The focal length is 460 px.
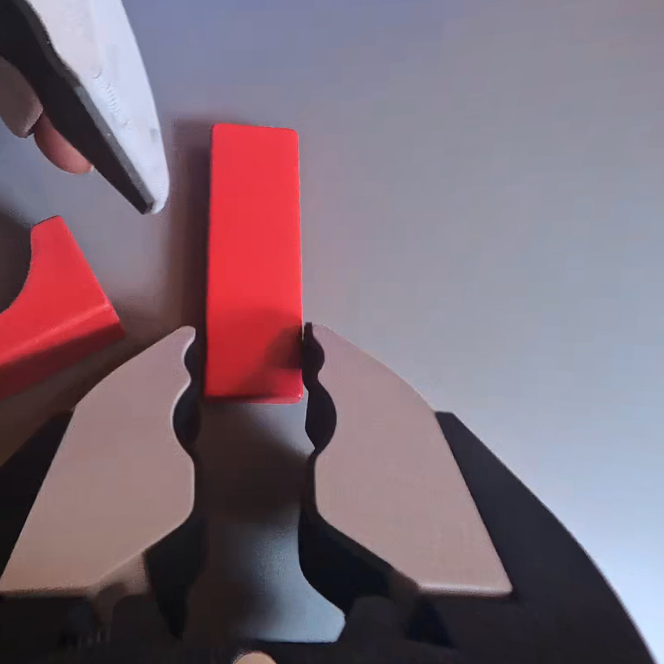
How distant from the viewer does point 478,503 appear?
0.255ft

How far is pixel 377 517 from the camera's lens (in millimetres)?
73

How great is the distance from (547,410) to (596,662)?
0.121 meters

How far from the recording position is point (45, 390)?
125 millimetres

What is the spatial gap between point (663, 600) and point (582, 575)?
0.130 m

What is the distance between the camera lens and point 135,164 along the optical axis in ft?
0.238

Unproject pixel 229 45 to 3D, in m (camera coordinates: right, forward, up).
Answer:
(-0.041, 0.178, 0.108)

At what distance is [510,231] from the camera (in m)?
0.188

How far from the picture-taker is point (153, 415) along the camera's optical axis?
3.43 inches

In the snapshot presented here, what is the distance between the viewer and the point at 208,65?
0.566 ft

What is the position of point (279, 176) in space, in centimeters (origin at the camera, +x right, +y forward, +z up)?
(-1.9, 15.3, 5.0)

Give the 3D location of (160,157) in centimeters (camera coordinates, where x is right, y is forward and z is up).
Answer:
(-3.1, 7.8, 3.0)

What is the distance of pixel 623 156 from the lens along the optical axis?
0.699ft

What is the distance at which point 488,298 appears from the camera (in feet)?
0.584
